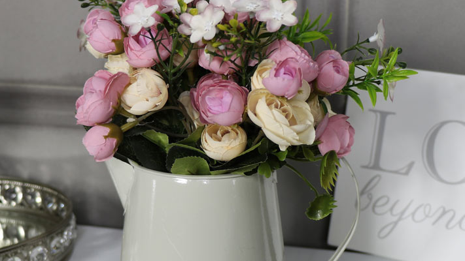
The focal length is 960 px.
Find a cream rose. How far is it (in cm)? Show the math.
Location: (281, 118)
Edges: (247, 98), (314, 138)
Apparent span = √((314 − 247)² + (138 − 98)²) = 78 px
True span ≈ 5.0 cm
Depth = focal length × true span ÷ apparent span = 960 × 5.0 ÷ 78 = 61.5 cm
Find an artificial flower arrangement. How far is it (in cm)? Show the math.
Location: (220, 74)
Edges: (78, 35), (390, 95)
Apparent span = √((390 − 78)² + (95 − 35)²) = 318 px
True span ≈ 21.7 cm
Depth = focal length × true span ÷ apparent span = 960 × 21.7 ÷ 318 = 65.5 cm
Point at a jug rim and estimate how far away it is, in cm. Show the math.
Location: (188, 177)
Edges: (114, 157), (274, 175)
Apparent span = √((274 − 114)² + (175 − 157)²) = 161 px
True span ≈ 11.1 cm
Depth = focal length × true span ÷ apparent span = 960 × 11.1 ÷ 161 = 66.2 cm
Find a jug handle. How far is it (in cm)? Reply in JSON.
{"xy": [333, 258], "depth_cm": 71.5}
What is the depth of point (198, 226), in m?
0.666
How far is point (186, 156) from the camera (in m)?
0.665
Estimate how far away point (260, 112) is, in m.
0.618
